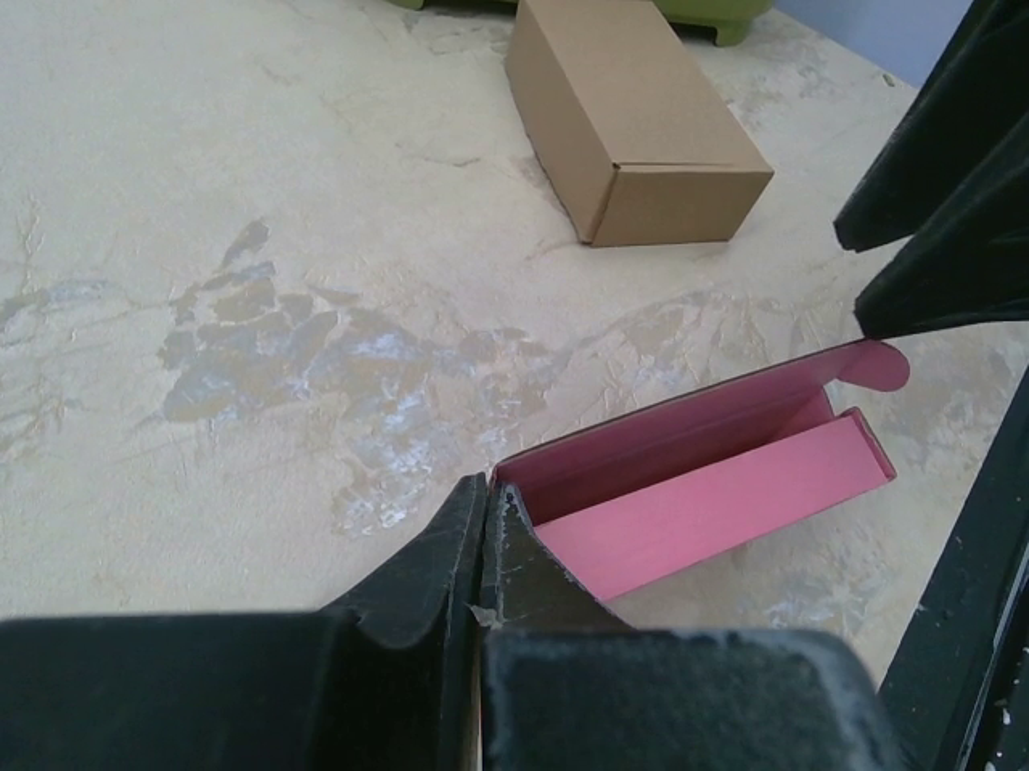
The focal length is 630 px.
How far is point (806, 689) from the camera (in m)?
0.03
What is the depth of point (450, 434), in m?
0.26
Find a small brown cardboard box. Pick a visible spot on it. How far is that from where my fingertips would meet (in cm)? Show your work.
Where the fingertips would meet: at (490, 494), depth ≈ 14.8 cm
Small brown cardboard box: at (648, 159), depth ≈ 30.9 cm
Ahead = object depth - fingertip depth = 30.9 - 14.8 = 16.1 cm
Right of the fingertips ≈ 6.9 cm
Down from the fingertips ≈ -13.9 cm
Straight-line distance = √(ahead² + right² + down²) = √(16.1² + 6.9² + (-13.9)²) = 22.4 cm
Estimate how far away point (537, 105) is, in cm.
37.5
